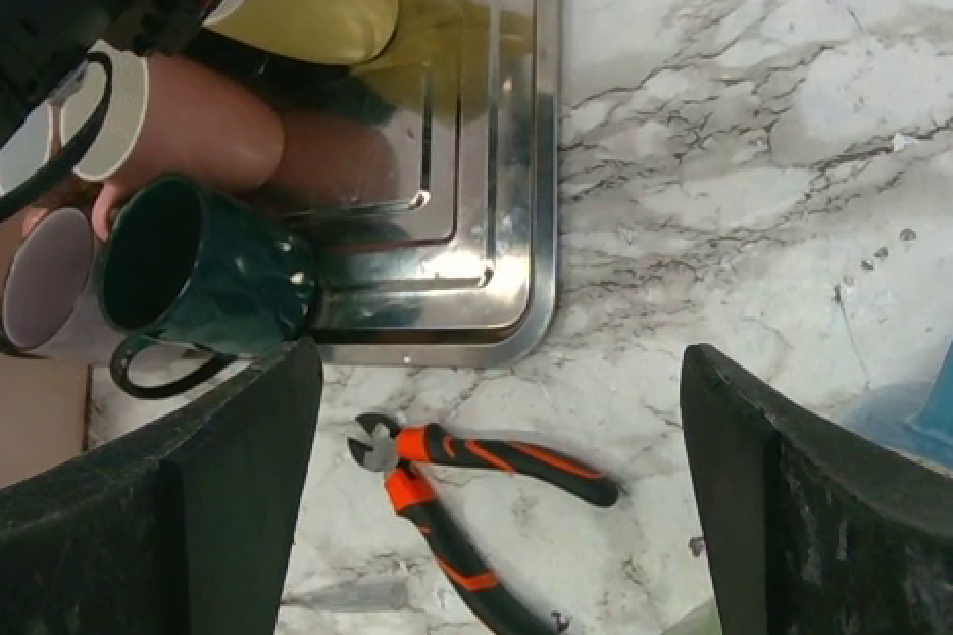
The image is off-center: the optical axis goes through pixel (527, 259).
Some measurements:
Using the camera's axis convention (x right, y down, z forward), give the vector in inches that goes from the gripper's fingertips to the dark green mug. -6.2, -0.5, 9.8
